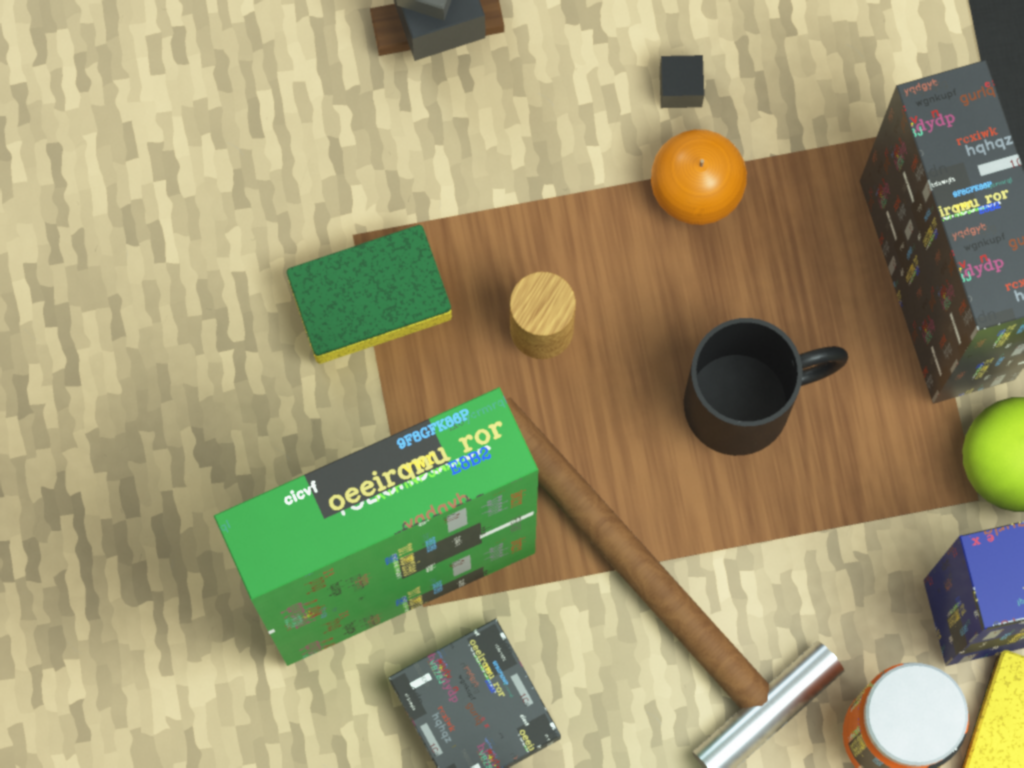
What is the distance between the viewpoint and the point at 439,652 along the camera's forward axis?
84.41 inches

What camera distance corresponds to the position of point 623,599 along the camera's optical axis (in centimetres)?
217.8

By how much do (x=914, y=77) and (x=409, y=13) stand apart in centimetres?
35.1

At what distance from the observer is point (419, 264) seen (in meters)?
2.19

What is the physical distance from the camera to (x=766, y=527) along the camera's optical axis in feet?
7.17

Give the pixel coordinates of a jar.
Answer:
(906, 719)

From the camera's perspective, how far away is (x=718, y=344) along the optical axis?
215.9 centimetres

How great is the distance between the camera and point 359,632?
216.8 cm

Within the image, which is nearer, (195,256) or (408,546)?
(408,546)

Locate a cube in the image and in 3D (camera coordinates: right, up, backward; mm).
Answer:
(681, 81), at (114, 204, -2222)

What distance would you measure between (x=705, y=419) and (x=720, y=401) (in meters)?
0.07

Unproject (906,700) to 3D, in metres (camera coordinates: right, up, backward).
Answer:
(0.244, -0.196, -2.038)

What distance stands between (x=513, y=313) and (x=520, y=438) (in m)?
0.27

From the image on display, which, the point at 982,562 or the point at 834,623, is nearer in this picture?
the point at 982,562

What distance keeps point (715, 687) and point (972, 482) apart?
215 mm

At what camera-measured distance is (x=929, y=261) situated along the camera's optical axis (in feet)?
6.81

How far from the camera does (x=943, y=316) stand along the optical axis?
208.1 cm

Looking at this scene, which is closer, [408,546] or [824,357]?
[408,546]

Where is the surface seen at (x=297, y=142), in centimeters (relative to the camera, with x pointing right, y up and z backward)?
(-14.6, 16.4, -224.3)
